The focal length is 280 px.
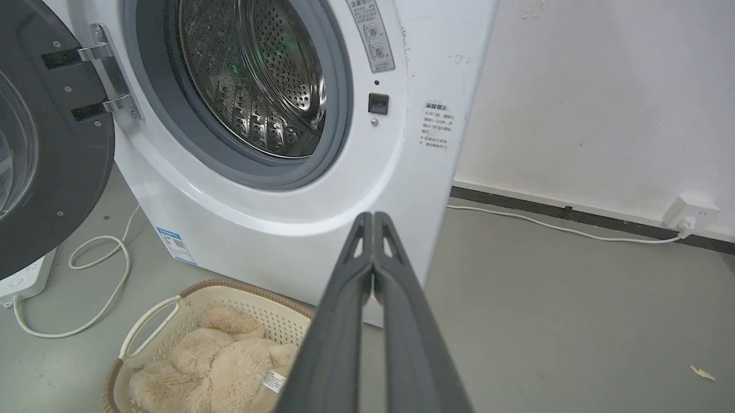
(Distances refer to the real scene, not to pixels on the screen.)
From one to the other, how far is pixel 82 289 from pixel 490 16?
973 mm

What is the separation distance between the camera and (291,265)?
0.53m

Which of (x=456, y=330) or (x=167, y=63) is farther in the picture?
(x=456, y=330)

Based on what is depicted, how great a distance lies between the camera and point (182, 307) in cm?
48.7

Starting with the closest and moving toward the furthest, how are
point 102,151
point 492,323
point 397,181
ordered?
point 397,181 < point 102,151 < point 492,323

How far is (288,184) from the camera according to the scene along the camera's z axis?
43.0 cm

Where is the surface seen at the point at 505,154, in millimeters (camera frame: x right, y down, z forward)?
(409, -143, 811)

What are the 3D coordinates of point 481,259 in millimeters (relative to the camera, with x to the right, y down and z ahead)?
(313, 150, 752)

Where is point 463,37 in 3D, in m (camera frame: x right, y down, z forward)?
(0.083, -0.140, 0.234)

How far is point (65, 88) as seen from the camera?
14.11 inches

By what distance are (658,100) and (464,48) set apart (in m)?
0.71

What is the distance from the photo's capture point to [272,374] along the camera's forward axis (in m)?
0.43

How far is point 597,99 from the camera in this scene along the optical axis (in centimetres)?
65.7

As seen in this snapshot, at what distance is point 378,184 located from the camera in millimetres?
365

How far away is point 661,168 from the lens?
2.272 ft

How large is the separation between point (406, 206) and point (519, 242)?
598 mm

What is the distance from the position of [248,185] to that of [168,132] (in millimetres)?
156

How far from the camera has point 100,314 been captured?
1.989 feet

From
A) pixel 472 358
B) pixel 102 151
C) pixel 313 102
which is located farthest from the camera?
pixel 313 102

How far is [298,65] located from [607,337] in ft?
3.11

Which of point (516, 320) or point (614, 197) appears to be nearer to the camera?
point (516, 320)

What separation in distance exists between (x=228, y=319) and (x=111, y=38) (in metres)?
0.48

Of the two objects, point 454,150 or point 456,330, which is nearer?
point 454,150
